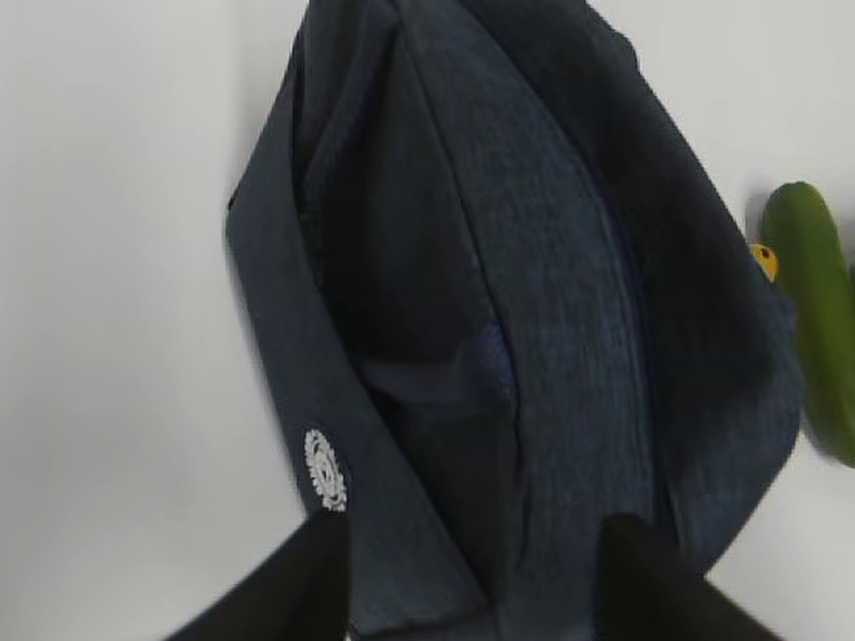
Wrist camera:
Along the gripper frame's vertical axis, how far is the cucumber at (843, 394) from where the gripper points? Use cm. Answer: 8.5 centimetres down
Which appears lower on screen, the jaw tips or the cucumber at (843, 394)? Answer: The jaw tips
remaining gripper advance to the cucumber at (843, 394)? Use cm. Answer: Approx. 25.1 centimetres
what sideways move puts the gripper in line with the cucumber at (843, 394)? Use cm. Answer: 18.7 centimetres to the right
